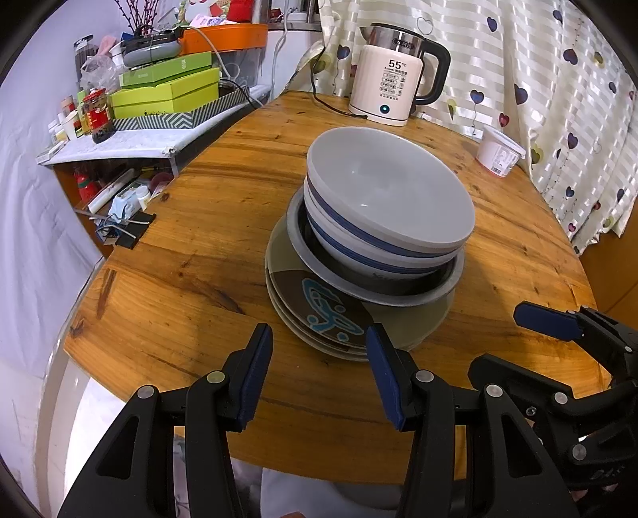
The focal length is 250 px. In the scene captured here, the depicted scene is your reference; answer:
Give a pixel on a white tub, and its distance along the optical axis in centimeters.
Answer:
(499,154), 37.6 centimeters

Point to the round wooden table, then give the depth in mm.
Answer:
(223, 223), 229 mm

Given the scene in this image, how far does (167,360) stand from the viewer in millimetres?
146

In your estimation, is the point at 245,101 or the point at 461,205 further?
the point at 245,101

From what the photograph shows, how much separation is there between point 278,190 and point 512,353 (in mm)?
310

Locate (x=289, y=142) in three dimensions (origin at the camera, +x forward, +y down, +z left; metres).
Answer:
(0.346, -0.195, 0.043)

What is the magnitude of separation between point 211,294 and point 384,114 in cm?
49.5

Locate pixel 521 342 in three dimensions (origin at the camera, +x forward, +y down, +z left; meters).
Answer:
(0.183, 0.080, -0.217)

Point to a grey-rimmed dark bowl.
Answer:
(371, 287)

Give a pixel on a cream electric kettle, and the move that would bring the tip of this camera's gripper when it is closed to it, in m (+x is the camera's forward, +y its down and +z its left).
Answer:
(395,88), offset (0.260, -0.406, -0.163)

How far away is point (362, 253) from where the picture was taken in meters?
0.120

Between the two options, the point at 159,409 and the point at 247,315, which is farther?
the point at 247,315

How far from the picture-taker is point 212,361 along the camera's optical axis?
0.153 metres

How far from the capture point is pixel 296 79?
0.515 meters

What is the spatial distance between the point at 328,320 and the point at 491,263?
0.753 ft

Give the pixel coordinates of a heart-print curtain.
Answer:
(558, 80)

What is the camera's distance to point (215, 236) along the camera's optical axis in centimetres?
21.9

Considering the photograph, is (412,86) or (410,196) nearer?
(410,196)

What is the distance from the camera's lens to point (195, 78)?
33.7 cm

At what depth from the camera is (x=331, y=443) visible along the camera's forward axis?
0.129 m

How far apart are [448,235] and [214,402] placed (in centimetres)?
13.0

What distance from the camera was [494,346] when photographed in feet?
0.589
